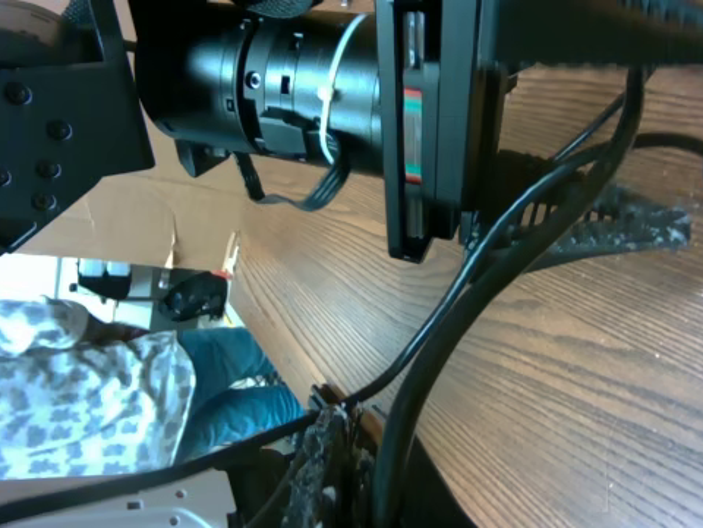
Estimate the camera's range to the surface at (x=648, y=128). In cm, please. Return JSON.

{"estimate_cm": 26.7}

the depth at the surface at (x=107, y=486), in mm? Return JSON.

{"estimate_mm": 303}

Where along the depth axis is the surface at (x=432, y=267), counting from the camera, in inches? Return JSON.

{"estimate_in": 16.6}

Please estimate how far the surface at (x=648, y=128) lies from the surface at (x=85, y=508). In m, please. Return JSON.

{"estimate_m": 0.400}

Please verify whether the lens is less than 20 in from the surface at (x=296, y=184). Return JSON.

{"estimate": false}

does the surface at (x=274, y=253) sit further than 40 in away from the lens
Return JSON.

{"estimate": false}

